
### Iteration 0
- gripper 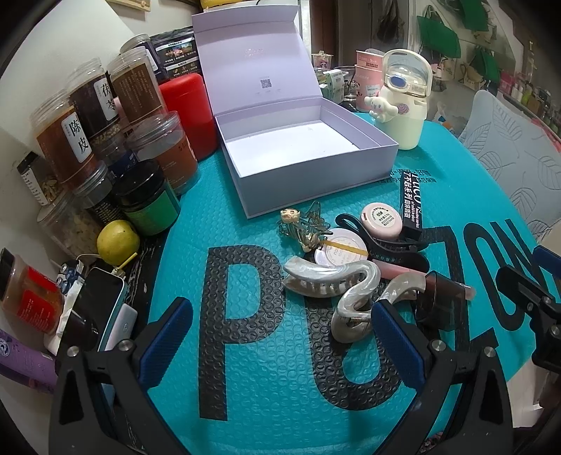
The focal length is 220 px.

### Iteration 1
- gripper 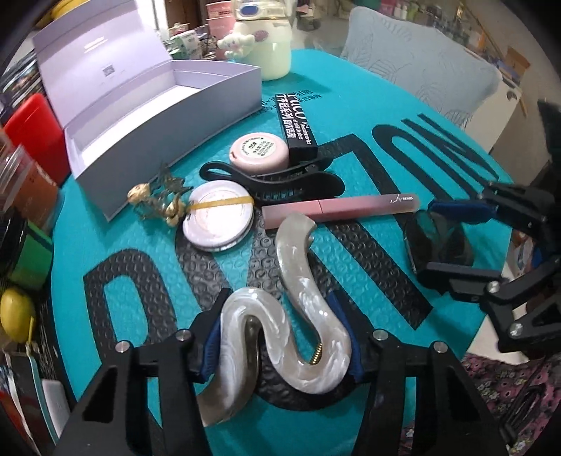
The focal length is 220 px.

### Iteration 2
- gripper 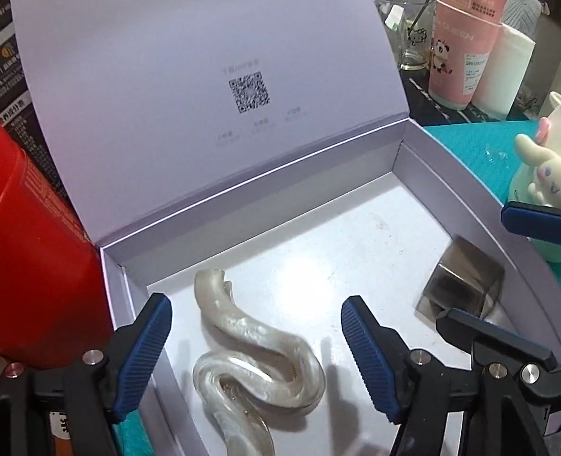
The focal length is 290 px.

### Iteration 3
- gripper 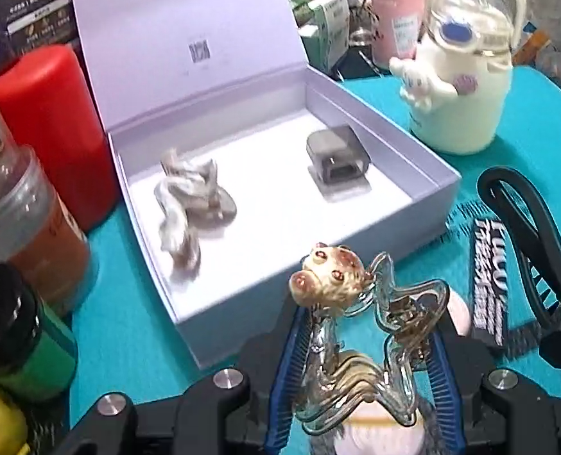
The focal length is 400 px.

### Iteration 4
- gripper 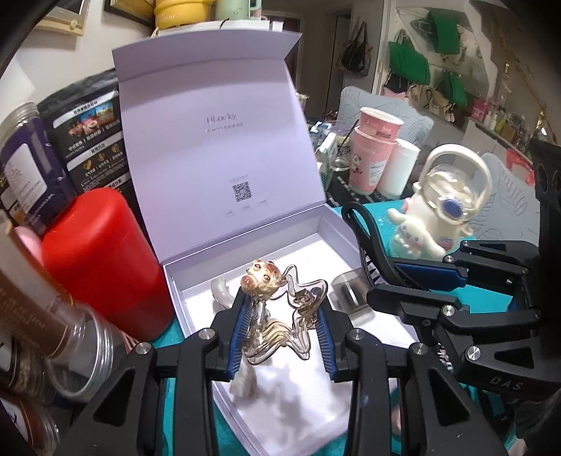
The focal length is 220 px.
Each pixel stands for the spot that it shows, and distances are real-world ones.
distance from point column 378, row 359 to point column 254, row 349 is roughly 64 mm
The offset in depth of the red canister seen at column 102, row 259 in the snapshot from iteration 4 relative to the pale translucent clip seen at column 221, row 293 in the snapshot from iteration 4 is -94 mm.
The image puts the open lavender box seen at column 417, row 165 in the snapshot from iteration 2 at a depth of 198 mm.
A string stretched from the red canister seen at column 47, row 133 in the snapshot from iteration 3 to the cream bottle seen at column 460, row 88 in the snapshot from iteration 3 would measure 343 mm.
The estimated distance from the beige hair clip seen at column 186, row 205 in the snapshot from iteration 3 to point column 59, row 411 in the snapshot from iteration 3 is 189 mm.
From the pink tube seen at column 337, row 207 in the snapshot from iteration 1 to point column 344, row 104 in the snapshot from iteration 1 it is 199 mm.
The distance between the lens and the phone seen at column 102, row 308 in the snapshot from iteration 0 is 147 mm.
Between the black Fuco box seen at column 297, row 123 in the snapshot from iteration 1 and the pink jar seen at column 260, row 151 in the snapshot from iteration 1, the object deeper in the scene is the black Fuco box.
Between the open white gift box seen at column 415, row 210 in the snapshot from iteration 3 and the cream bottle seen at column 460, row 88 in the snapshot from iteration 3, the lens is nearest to the open white gift box.
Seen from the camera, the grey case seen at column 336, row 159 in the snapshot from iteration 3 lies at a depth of 320 mm.
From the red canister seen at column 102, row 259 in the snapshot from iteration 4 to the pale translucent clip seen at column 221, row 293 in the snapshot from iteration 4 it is 123 mm.
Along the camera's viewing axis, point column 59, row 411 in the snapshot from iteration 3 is 225 mm out.
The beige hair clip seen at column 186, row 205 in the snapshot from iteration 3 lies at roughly 307 mm from the camera.
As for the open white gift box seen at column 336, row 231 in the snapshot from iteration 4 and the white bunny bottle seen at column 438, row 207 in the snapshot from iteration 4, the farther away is the open white gift box.
